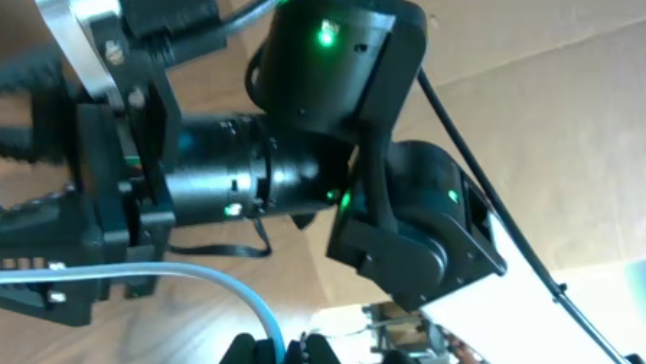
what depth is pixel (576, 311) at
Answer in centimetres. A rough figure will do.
About 27 cm

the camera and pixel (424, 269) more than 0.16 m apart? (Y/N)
Y

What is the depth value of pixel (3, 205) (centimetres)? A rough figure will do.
About 39 cm

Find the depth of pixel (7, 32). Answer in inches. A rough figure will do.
About 17 in

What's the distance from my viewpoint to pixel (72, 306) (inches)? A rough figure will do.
About 7 in

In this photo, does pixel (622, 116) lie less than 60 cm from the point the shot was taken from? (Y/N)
N

